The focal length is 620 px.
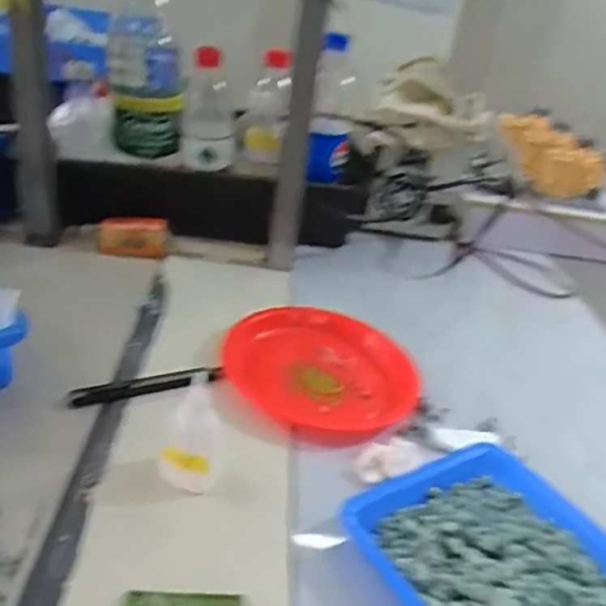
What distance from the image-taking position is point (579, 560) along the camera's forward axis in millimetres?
423

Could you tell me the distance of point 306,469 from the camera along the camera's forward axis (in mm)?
492

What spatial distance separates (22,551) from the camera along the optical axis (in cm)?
37.2

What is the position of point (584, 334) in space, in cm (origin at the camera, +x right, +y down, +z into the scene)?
(35.3, 3.9, 77.3)

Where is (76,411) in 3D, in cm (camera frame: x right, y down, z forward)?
(-17.6, 8.5, 48.0)

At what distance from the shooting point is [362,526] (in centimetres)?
42.0

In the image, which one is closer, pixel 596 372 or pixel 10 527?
pixel 10 527

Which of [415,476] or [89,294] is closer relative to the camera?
[415,476]

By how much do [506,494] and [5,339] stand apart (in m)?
0.401

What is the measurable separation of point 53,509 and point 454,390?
0.370 m

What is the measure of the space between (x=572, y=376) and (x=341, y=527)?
416mm

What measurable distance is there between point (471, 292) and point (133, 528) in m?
0.535

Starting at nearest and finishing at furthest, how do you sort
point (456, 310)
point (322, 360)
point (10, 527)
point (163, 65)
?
1. point (10, 527)
2. point (322, 360)
3. point (163, 65)
4. point (456, 310)

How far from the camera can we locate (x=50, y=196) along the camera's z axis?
732mm

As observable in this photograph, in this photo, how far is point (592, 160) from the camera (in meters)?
0.923

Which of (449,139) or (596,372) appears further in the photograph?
(449,139)

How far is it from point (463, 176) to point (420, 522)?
607 millimetres

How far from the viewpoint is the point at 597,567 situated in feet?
1.383

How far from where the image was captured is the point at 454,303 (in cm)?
76.8

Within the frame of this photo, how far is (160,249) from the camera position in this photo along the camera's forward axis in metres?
0.726

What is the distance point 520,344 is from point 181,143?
0.484m

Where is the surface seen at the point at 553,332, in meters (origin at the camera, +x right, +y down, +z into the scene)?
(0.314, 0.037, 0.771)

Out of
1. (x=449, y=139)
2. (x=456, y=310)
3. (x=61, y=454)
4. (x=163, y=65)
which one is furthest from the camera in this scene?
(x=449, y=139)
